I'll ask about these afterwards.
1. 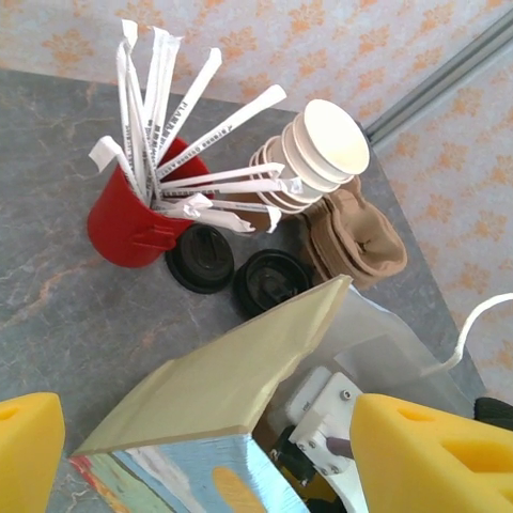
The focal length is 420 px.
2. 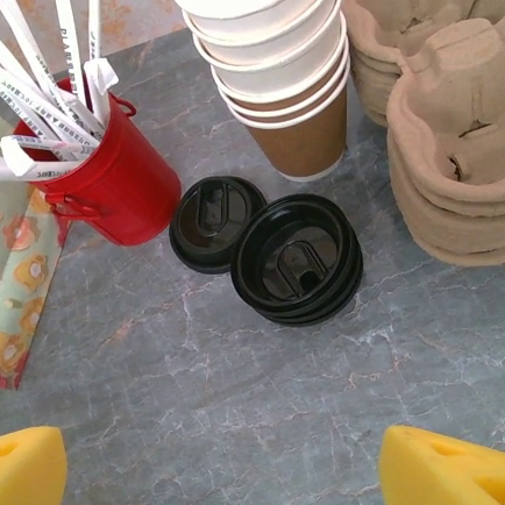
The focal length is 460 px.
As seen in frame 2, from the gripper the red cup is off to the left.
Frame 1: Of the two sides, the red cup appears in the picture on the left.
